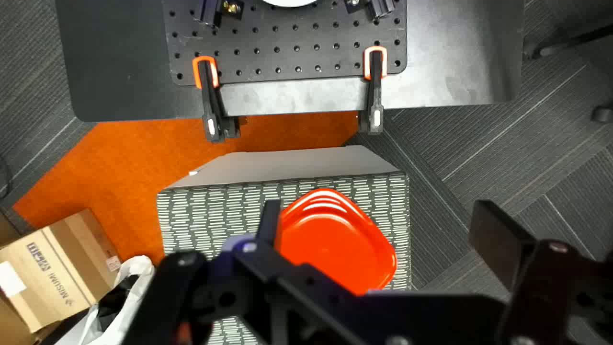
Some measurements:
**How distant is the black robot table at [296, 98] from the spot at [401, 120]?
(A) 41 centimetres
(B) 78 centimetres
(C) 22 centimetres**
B

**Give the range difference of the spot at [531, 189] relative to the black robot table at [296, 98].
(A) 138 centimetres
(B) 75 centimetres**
B

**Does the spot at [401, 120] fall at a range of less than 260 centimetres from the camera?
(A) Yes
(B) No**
A

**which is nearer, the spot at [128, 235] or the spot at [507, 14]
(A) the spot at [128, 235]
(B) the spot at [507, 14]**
B

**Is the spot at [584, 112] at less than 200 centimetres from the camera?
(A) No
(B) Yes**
B

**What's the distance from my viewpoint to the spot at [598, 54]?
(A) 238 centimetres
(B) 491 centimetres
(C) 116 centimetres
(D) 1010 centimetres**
C

